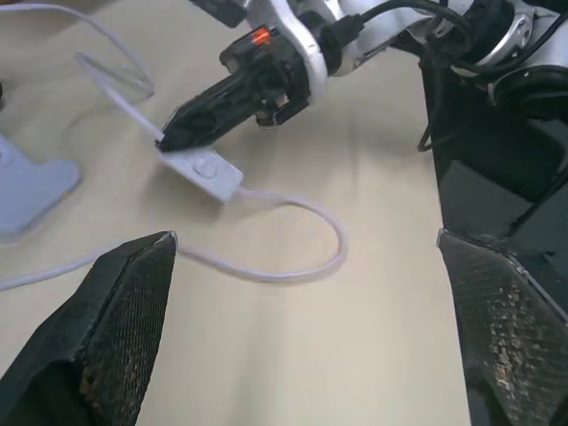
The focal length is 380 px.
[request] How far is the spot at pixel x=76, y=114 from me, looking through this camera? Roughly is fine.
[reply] It's roughly 32 cm from the lens.
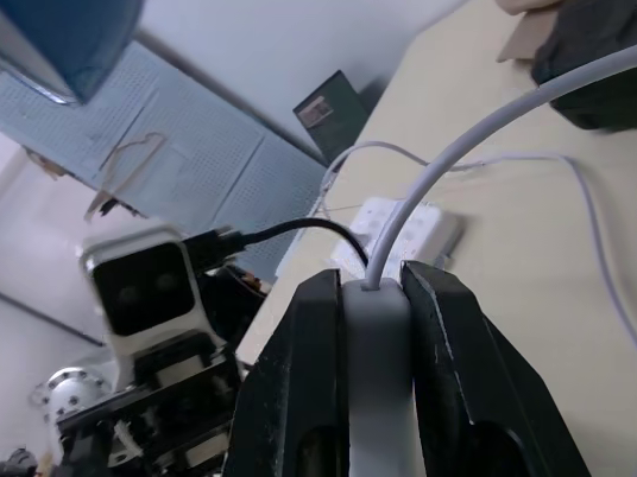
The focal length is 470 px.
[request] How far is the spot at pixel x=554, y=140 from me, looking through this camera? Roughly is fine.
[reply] It's roughly 35 cm from the lens.
